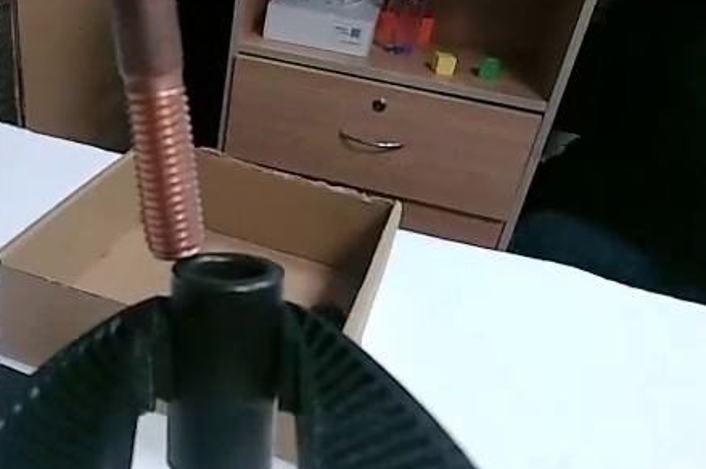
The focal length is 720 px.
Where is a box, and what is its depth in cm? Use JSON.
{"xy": [299, 21], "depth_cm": 124.1}
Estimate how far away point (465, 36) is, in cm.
137.4
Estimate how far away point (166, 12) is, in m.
0.108
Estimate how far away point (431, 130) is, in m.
1.183
